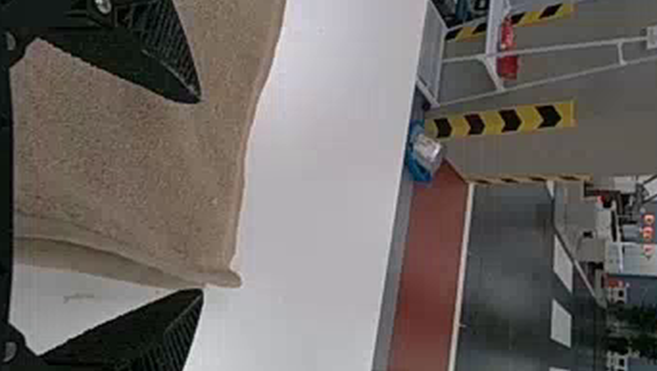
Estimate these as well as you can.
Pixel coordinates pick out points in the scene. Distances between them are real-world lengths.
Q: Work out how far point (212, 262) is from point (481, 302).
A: 348cm
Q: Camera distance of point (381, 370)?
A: 212cm
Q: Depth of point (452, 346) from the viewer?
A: 286cm
